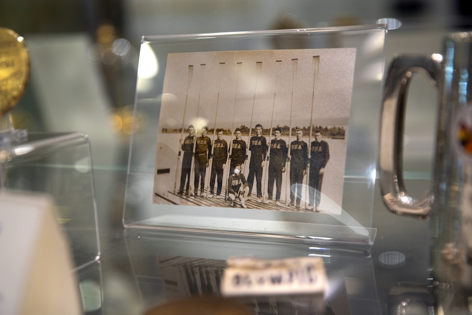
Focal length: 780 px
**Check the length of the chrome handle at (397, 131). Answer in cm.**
The maximum extent of the chrome handle at (397, 131) is roughly 9.4cm.

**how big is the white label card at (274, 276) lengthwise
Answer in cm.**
Measured along its longest side, the white label card at (274, 276) is about 5.3cm.

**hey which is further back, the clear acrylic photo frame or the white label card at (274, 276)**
For the clear acrylic photo frame versus the white label card at (274, 276), the deeper object is the clear acrylic photo frame.

